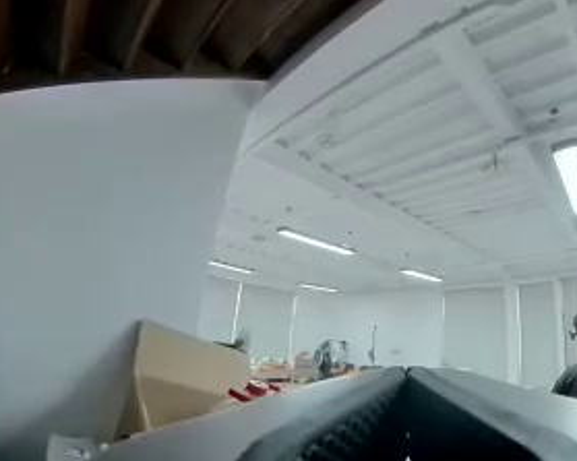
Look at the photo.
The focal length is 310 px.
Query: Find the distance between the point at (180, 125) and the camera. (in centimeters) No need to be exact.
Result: 156 centimeters or so.
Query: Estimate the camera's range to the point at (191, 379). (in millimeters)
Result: It's about 1307 millimeters away.
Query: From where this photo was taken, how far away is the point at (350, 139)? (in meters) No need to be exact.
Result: The point at (350, 139) sits about 2.38 meters away.
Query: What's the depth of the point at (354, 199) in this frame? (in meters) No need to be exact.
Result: Estimated at 3.08 meters.
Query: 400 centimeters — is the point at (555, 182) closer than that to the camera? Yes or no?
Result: Yes.
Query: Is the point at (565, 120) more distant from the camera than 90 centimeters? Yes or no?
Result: Yes.
